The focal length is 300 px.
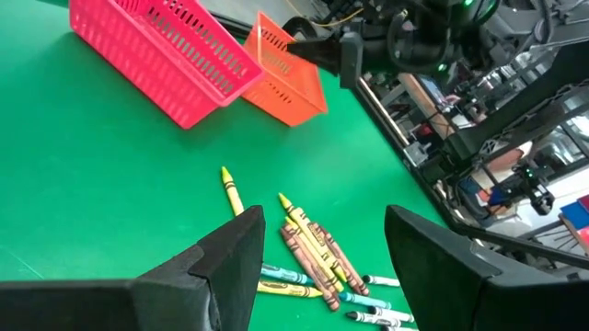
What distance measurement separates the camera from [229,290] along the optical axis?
7.0 cm

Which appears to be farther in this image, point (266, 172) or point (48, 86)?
point (266, 172)

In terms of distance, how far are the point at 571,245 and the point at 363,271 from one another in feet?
12.44

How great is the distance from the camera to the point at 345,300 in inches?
11.24

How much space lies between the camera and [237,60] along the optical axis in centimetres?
31.4

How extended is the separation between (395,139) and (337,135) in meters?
0.25

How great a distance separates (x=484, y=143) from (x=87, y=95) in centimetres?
67.0

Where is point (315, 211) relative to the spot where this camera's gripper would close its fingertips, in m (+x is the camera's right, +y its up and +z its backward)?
(0.010, -0.031, -0.229)

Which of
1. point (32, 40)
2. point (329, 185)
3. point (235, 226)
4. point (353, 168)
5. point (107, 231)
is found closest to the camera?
point (235, 226)

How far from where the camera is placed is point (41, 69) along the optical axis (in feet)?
0.67

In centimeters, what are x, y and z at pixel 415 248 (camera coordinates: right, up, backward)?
(3.3, -2.3, -8.3)

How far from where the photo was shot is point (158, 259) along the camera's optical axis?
191 mm

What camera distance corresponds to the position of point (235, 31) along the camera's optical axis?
43.8 centimetres

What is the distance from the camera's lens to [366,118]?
677mm

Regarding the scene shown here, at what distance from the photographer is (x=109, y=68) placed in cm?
24.5

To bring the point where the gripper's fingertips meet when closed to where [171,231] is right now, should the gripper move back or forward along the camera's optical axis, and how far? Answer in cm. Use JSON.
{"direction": "forward", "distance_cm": 9.8}

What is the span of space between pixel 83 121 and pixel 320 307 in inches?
9.41

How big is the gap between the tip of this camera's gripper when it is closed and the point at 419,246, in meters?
0.04

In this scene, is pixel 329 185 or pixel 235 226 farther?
pixel 329 185

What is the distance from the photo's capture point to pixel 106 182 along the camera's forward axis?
0.634ft

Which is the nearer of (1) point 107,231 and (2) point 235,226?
(2) point 235,226

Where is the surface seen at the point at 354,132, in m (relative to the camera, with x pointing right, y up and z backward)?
(0.109, 0.066, -0.567)

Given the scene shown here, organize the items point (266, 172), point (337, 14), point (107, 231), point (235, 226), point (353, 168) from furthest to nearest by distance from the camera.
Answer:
point (337, 14) → point (353, 168) → point (266, 172) → point (107, 231) → point (235, 226)

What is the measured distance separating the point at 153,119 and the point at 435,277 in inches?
9.56

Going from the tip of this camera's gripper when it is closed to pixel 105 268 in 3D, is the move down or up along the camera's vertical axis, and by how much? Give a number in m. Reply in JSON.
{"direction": "down", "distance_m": 0.038}

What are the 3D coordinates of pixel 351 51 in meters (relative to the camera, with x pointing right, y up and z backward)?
(0.058, 0.125, -0.318)

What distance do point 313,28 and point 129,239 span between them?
1.822 ft
